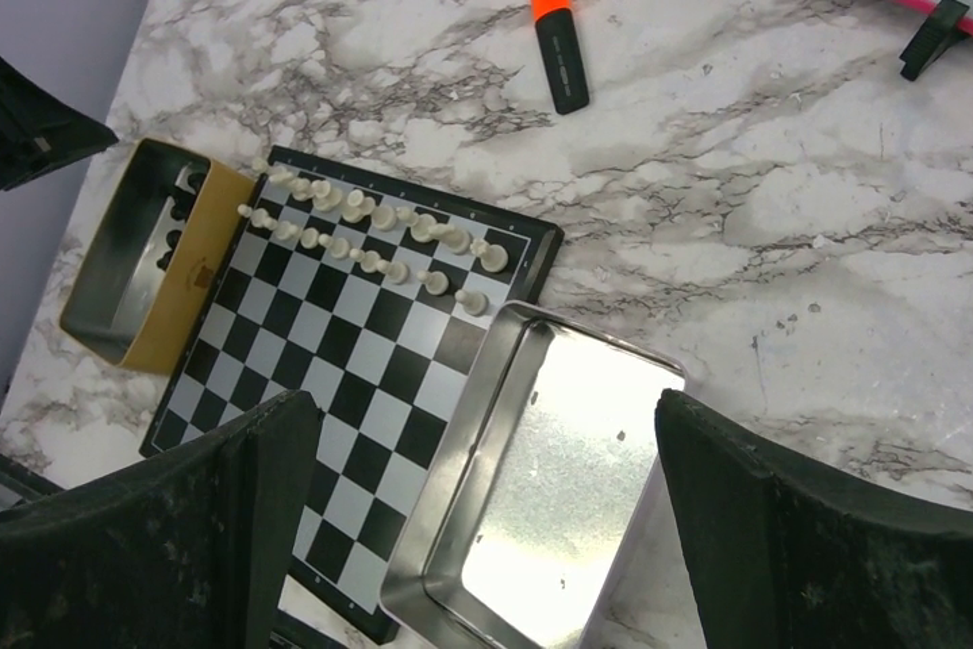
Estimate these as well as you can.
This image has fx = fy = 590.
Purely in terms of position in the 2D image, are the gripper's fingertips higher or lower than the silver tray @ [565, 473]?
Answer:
higher
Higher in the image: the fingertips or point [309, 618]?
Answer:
the fingertips
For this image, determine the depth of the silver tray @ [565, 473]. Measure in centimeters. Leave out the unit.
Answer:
34.6
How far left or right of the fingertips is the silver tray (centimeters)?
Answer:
4.1 right
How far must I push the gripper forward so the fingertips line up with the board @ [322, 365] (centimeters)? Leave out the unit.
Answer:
16.9
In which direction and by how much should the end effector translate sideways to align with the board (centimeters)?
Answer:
12.5 left
